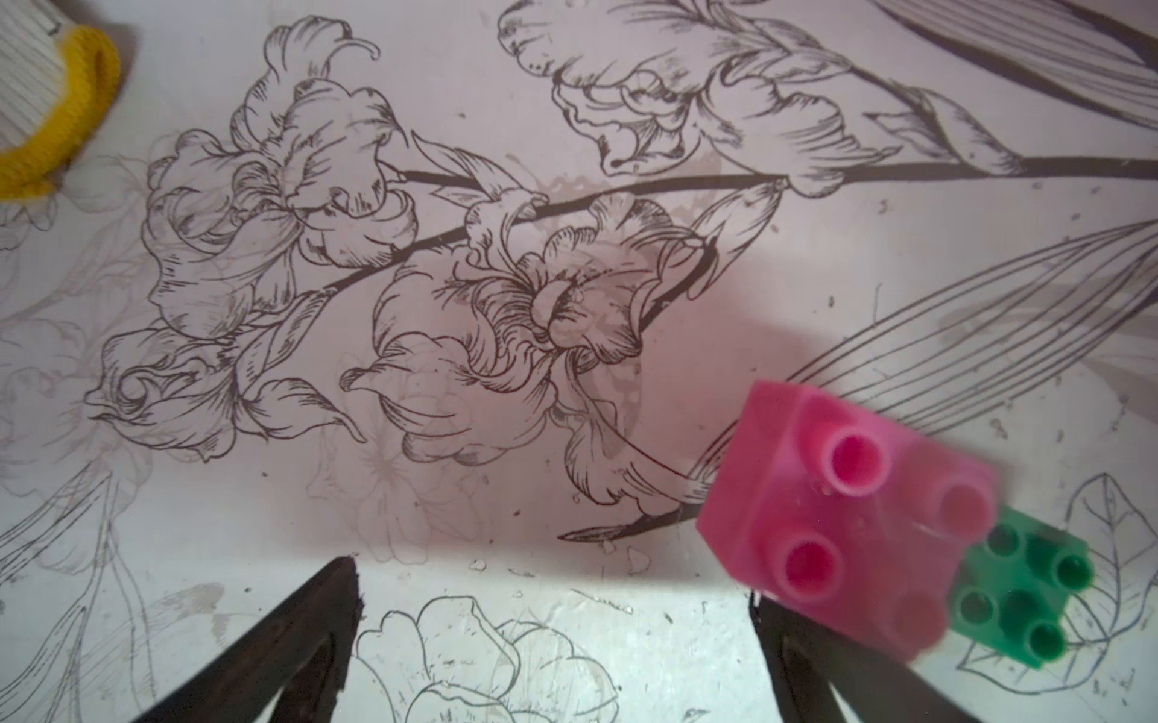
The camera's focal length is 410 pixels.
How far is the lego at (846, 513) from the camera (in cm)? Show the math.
Physical size: about 2.9 cm
Opposite edges: (802, 613), (888, 421)
Size in pixels = sqrt((888 - 802)^2 + (613 - 421)^2) = 210 px
Depth = focal length * physical size / size in pixels = 410 * 2.9 / 210 = 5.7 cm
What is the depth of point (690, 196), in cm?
12.4
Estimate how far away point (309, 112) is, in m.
0.131
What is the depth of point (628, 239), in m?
0.124
